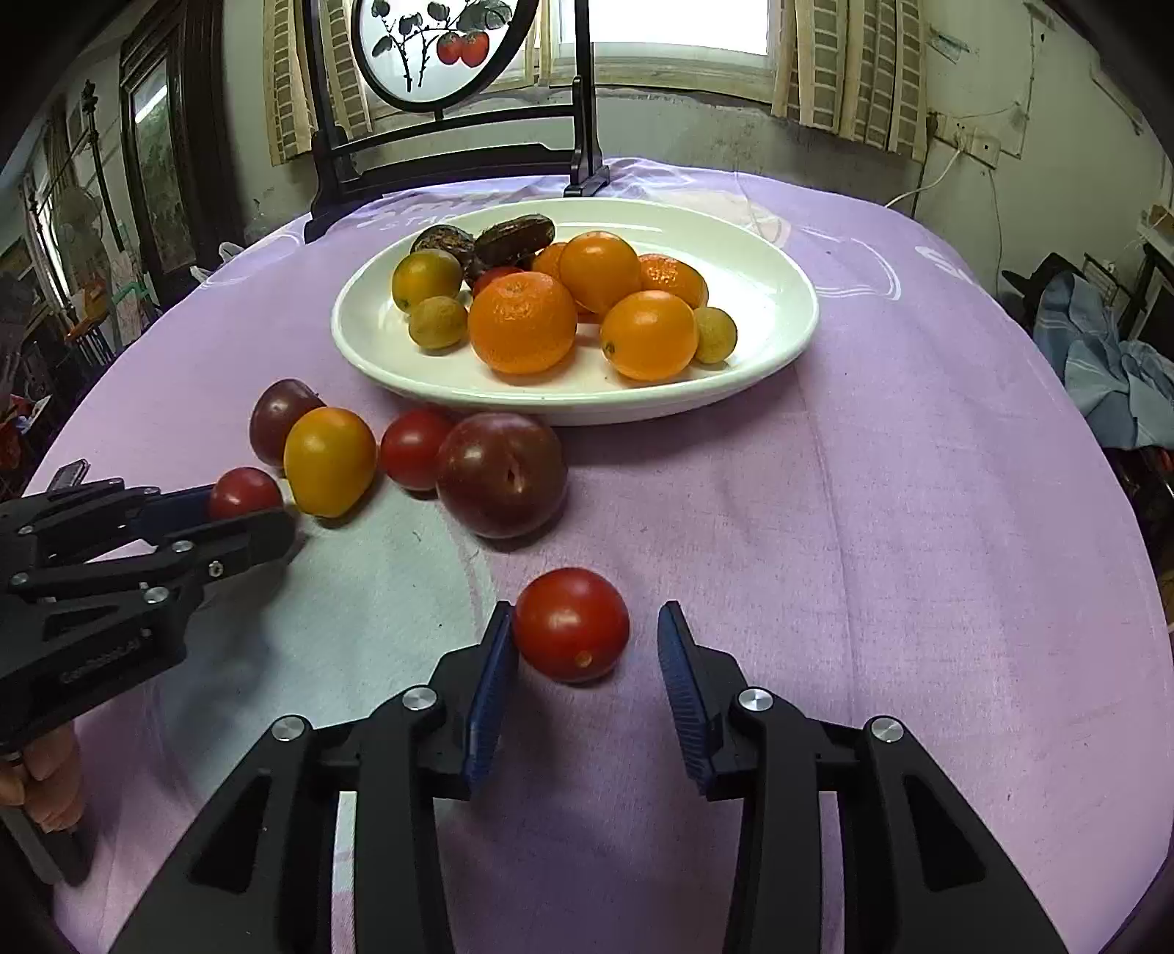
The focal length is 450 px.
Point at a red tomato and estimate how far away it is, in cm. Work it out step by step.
Pixel: (569, 617)
Edges: (522, 592), (618, 656)
Size in pixels = √((618 − 522)² + (656 − 592)²) = 115 px
Real size ≈ 2.9 cm
Depth = focal length × real size / size in pixels = 450 × 2.9 / 115 = 11.3 cm
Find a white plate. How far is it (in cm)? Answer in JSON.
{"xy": [772, 303], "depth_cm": 21.9}
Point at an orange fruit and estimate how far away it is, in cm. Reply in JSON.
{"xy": [523, 319], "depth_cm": 16.4}
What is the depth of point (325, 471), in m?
0.14
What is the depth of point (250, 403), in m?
0.20
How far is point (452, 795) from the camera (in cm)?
6.4
